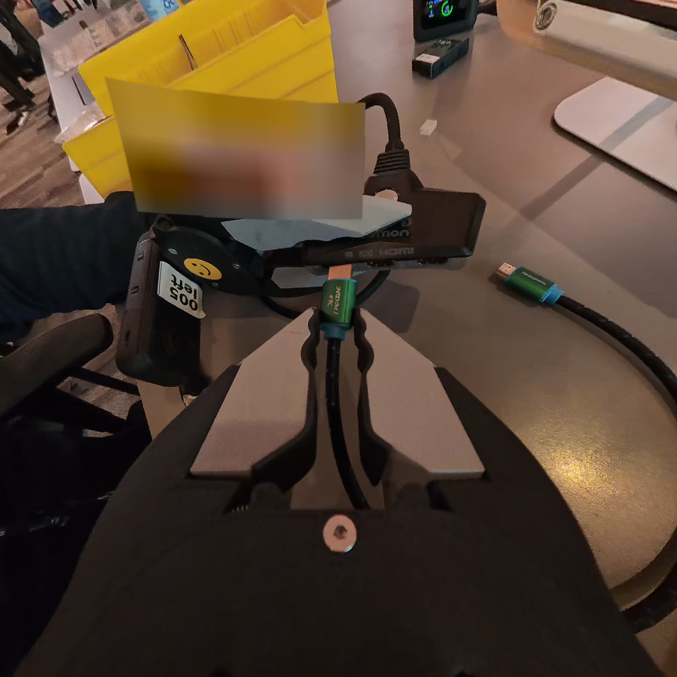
### the depth at the black box near column 439, row 60? Tell me briefly.
12.9 inches or so.

### For this image, determine the depth of the switch near column 443, row 223. Tell me briefly.
5.5 inches from the camera.

### What's the range from the camera to the surface at column 24, row 430? Tell me briefly.
It's about 12.0 inches away.

### Am I right that the surface at column 369, row 343 is closer to the camera than the surface at column 338, row 338, or not?
Yes.

### Tell me the distance from the viewpoint to the surface at column 529, row 123. Tell me briefly.
Somewhere near 10.6 inches.

### At what distance from the camera does the green HDMI plug near column 337, row 300 appear? Tell me briefly.
5.8 inches.

